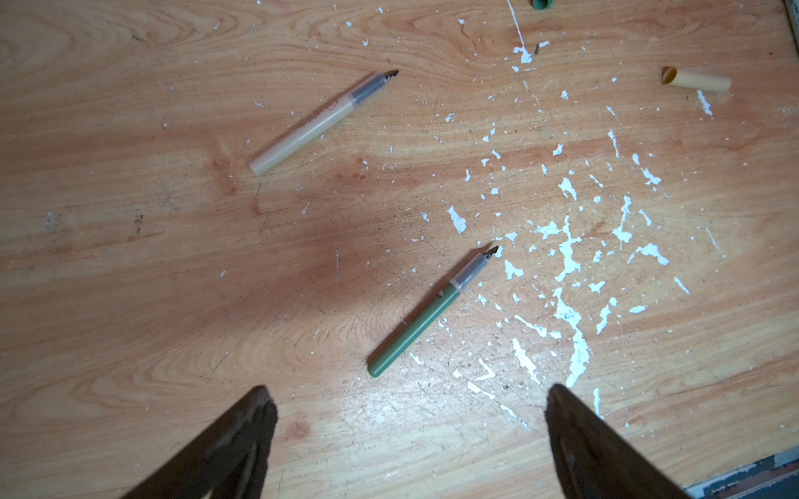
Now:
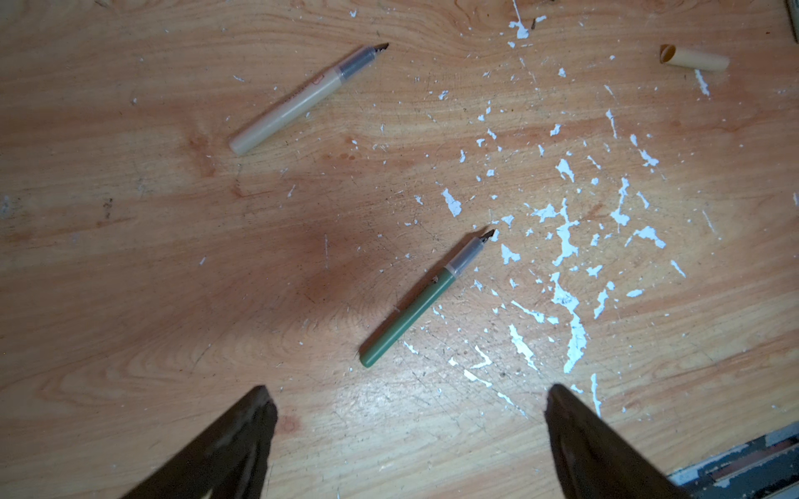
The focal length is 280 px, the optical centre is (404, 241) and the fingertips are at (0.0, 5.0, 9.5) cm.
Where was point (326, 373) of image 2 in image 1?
[336, 382]
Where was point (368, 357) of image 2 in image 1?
[375, 367]
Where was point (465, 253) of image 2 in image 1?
[470, 269]
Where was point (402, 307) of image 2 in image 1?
[409, 320]
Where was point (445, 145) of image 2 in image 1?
[451, 165]
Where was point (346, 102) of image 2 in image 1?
[357, 125]
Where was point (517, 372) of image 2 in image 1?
[520, 385]
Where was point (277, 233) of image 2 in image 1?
[292, 247]
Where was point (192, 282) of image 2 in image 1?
[213, 293]
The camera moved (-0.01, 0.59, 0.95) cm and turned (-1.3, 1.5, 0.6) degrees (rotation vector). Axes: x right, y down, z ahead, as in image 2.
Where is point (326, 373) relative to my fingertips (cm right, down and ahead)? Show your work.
Same point in image 1: (336, 382)
Lens distortion: small
With the camera's turn undone = (336, 382) rotated by (1.3, -1.5, -0.6) degrees = (330, 376)
Parallax in x = 330 - 326 = 4 px, too small to triangulate
Depth ≈ 18.2 cm
Right of the camera ≈ -5.0 cm
Down from the camera ≈ 8.1 cm
From the fingertips = (right, down, depth) - fingertips = (-5.0, 8.1, 18.2) - (0.0, 5.0, 9.5) = (-5.0, 3.1, 8.7) cm
Would closing now pinch that exact spot? no
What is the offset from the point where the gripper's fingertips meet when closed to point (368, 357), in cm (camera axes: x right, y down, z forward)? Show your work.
Same point in image 1: (375, 367)
Lens distortion: small
With the camera's turn undone = (375, 367) rotated by (1.3, -1.5, -0.6) degrees = (369, 360)
Parallax in y = 360 - 357 = 3 px, too small to triangulate
Depth ≈ 18.0 cm
Right of the camera ≈ -2.3 cm
Down from the camera ≈ 7.0 cm
From the fingertips = (right, down, depth) - fingertips = (-2.3, 7.0, 18.0) - (0.0, 5.0, 9.5) = (-2.3, 2.0, 8.5) cm
Would closing now pinch that exact spot? no
